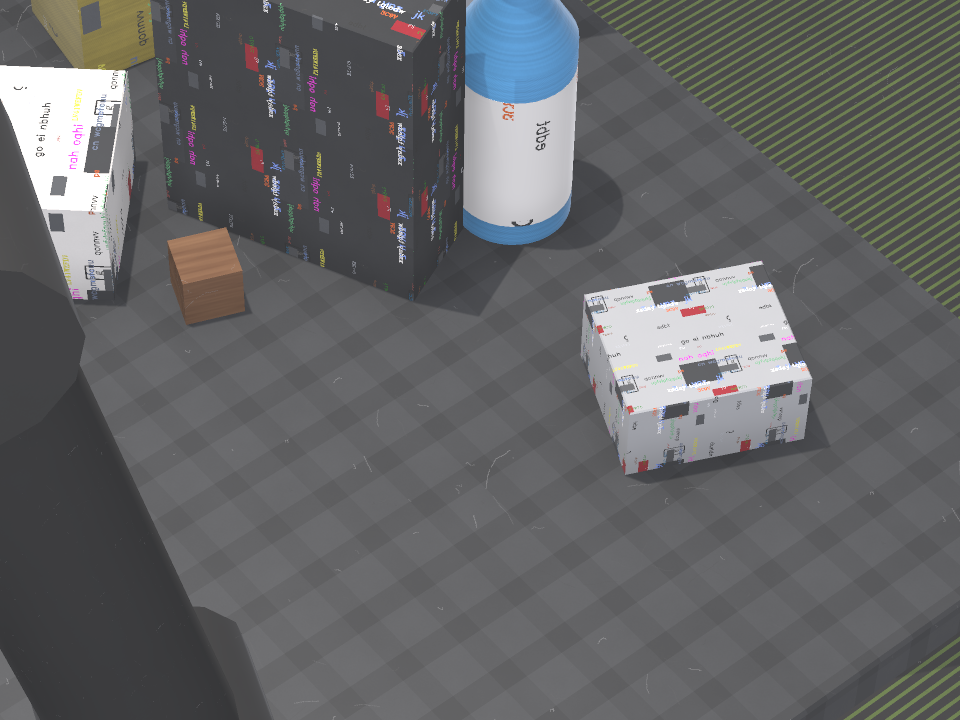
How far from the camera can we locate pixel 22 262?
43.68 inches

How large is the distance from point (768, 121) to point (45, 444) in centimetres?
181.1

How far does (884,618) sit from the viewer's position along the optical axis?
1673 mm

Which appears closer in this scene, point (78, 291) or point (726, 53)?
point (78, 291)

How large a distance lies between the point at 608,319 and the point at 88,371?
0.28 meters

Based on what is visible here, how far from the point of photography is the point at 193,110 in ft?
5.82

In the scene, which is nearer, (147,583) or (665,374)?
(147,583)

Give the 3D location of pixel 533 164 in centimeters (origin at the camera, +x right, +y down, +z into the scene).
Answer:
(2.9, -10.6, 178.7)

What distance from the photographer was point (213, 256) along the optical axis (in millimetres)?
1781

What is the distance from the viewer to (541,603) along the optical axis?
1.68 m

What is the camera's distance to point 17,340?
3.704 feet

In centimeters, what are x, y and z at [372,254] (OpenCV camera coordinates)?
(-5.8, -5.7, 179.2)

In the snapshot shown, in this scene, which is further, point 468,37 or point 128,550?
point 468,37

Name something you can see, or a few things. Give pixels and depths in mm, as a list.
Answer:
- cube (206, 275): 1772 mm

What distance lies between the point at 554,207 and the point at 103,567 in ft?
1.98

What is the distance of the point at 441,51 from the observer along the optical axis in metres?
1.70

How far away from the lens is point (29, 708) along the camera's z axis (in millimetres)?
1631

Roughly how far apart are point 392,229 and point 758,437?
225mm
